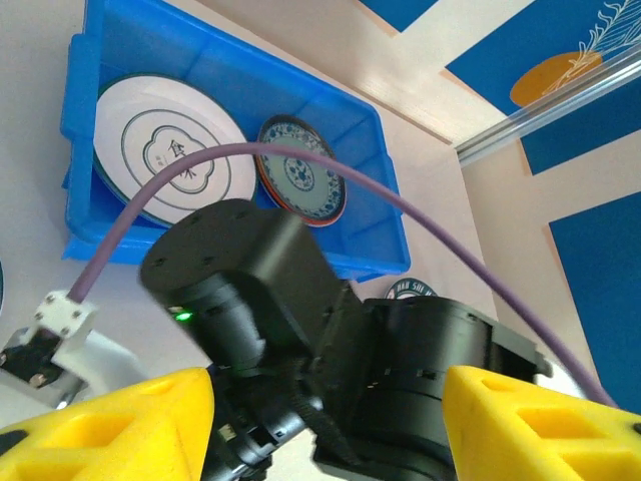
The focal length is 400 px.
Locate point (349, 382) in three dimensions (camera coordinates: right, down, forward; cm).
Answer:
(1.2, 6.2, 17.2)

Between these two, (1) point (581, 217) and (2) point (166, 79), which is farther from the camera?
(1) point (581, 217)

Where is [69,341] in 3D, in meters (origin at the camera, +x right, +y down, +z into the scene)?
(-0.118, 0.048, 0.183)

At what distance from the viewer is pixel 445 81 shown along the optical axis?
747mm

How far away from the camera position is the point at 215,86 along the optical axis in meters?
0.456

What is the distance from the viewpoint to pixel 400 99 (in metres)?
0.781

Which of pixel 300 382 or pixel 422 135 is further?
pixel 422 135

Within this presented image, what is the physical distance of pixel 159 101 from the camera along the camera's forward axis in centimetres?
41.0

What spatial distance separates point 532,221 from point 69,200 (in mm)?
840

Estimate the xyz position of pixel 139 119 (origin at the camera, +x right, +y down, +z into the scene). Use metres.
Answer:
(-0.181, -0.120, 0.391)

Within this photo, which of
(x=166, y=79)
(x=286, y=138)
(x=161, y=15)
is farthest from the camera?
(x=286, y=138)

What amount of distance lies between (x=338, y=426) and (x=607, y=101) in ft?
2.928

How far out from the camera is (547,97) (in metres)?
0.817

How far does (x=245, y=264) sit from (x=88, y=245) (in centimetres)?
21.2

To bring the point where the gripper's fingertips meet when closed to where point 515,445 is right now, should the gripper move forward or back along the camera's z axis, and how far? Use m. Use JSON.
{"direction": "back", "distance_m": 0.033}

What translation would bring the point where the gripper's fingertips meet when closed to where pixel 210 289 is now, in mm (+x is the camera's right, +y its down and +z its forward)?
(-42, -17, 49)

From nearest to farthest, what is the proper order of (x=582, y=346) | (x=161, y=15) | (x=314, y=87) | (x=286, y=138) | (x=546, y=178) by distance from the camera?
(x=161, y=15)
(x=314, y=87)
(x=286, y=138)
(x=582, y=346)
(x=546, y=178)

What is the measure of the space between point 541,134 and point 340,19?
1.728ft

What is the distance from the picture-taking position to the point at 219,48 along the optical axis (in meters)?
0.409

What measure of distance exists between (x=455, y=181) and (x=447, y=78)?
23.0cm

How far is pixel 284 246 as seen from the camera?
0.485 ft

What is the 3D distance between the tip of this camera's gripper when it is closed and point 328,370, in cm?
7.0

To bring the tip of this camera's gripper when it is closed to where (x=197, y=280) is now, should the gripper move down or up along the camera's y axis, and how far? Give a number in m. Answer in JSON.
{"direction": "up", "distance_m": 0.020}

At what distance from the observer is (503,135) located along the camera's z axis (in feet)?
2.907

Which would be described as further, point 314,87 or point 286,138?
point 286,138

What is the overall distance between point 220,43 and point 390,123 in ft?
1.431

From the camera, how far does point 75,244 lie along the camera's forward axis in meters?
0.288
